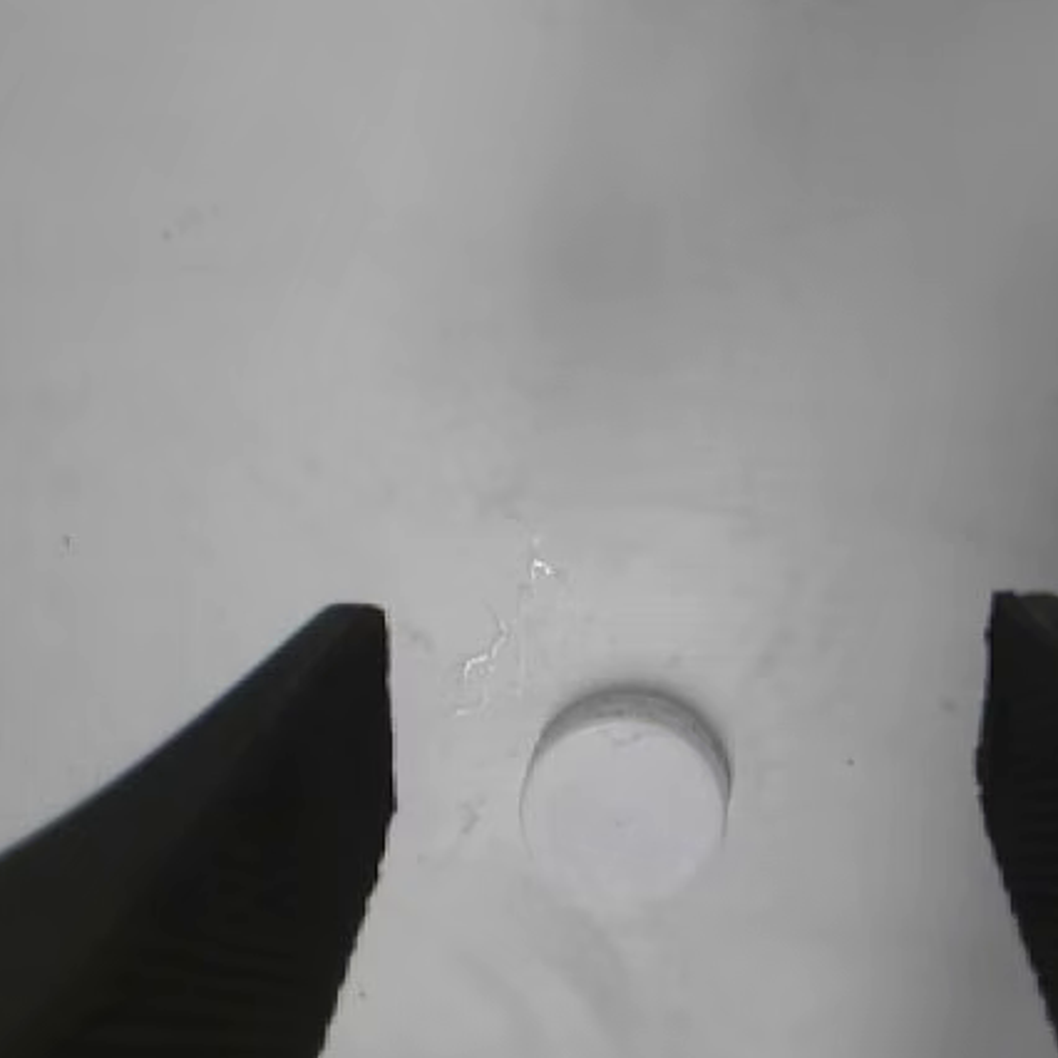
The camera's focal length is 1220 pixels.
Would a 2 cm slot accommodate the cap near (624, 788) widthwise?
Answer: Nope
